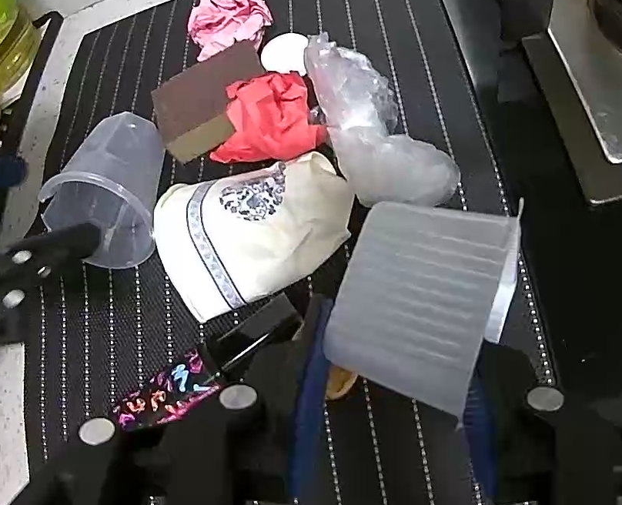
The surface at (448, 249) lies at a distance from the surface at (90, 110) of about 32 centimetres.
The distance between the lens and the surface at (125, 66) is 33 centimetres.
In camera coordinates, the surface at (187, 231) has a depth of 22 centimetres.
